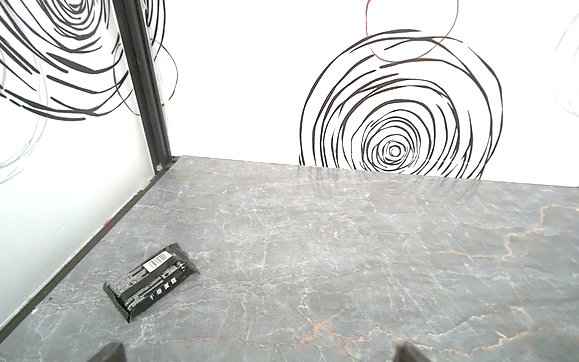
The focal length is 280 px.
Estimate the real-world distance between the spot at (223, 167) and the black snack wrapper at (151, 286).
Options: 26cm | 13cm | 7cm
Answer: 26cm
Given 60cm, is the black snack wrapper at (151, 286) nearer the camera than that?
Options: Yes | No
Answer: Yes
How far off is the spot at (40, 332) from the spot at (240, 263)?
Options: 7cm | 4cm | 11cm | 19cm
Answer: 19cm
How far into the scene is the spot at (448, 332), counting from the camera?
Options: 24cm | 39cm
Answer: 24cm
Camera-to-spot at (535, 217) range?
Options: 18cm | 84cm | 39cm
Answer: 39cm
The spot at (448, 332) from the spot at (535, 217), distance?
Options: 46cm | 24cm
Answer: 24cm
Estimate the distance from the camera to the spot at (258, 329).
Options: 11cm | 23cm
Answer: 23cm
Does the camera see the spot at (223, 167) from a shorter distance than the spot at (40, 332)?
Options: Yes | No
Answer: No
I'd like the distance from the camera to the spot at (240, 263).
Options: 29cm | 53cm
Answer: 29cm
